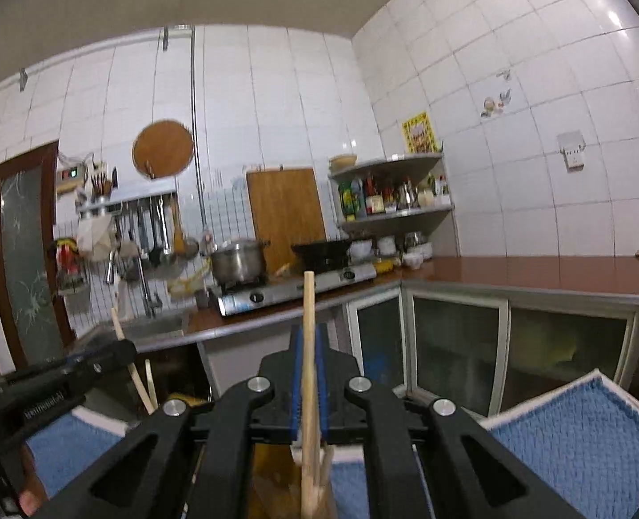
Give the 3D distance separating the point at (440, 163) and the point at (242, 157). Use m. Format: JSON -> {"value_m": 1.20}
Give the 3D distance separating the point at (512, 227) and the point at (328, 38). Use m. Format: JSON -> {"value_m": 2.02}
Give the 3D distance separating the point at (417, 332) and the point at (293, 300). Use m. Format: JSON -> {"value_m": 0.61}
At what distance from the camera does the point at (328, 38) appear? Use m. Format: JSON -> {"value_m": 1.76}
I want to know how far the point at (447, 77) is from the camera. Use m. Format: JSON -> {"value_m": 1.26}
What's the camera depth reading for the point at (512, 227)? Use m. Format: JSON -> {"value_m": 1.18}
